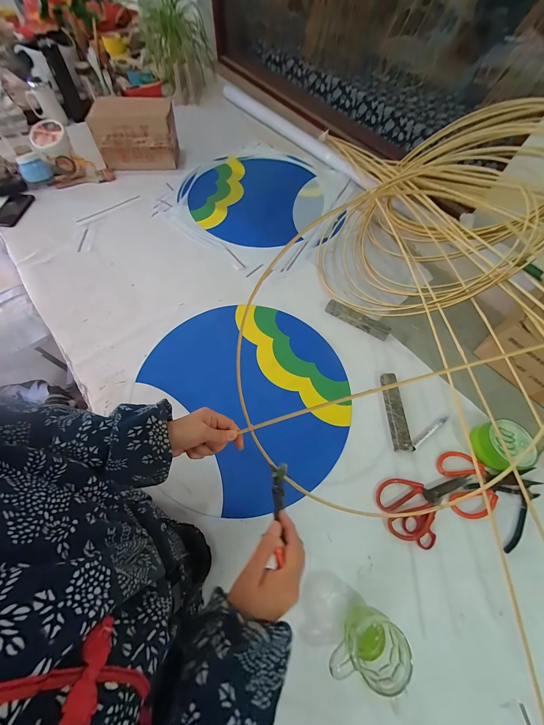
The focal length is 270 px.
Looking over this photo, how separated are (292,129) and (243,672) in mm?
1498

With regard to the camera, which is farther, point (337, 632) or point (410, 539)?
point (410, 539)

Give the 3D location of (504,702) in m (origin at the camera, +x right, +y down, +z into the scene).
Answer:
(0.367, 0.537, 0.421)

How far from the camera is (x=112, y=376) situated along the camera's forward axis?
63.1 cm

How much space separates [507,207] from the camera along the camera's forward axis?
0.802m

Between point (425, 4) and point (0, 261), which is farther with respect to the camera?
point (425, 4)

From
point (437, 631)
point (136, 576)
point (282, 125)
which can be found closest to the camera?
point (136, 576)

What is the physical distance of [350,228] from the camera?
2.896 feet

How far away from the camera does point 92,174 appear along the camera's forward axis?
3.134 feet

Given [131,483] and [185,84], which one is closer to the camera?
[131,483]

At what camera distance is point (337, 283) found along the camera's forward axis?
806 mm

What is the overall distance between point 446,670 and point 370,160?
1444 mm

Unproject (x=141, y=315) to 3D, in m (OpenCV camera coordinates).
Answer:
(-0.348, -0.124, 0.709)

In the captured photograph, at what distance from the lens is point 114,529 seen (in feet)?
0.969

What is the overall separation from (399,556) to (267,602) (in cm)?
35.3

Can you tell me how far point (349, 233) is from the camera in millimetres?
880

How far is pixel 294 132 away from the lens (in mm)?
1083

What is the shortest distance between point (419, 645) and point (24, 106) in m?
2.012

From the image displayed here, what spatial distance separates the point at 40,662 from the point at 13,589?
47 millimetres

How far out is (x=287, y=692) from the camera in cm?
44.3

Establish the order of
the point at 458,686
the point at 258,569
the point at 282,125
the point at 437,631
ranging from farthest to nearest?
the point at 282,125 → the point at 437,631 → the point at 458,686 → the point at 258,569

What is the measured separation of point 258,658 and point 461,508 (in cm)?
49.2

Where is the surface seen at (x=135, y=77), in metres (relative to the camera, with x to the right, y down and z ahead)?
(-0.626, -1.305, 1.217)
